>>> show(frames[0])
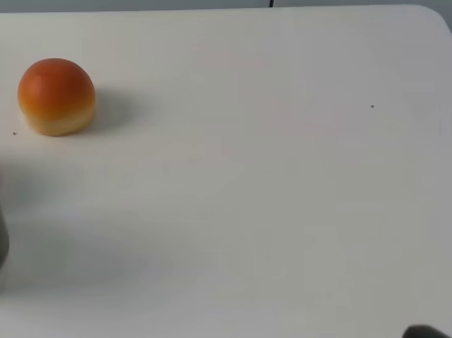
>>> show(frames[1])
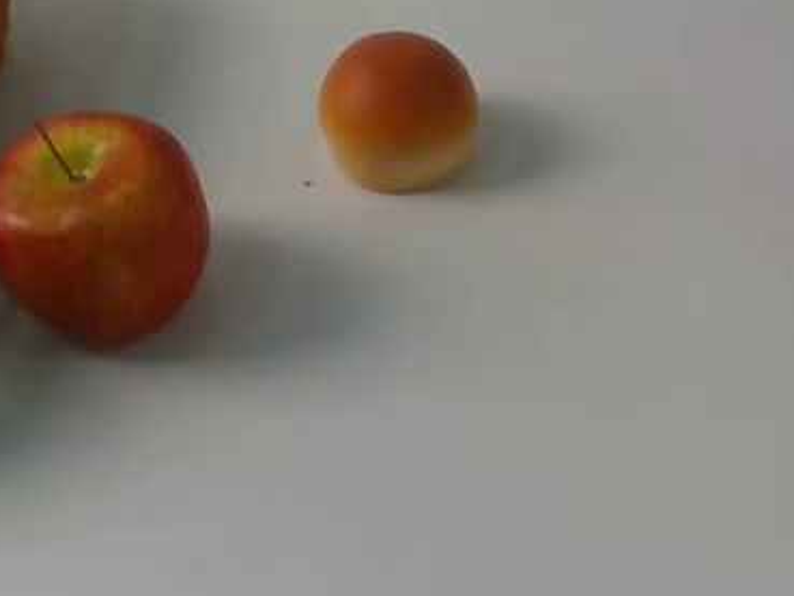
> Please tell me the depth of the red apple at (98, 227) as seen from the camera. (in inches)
18
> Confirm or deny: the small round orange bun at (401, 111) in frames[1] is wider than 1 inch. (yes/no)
yes
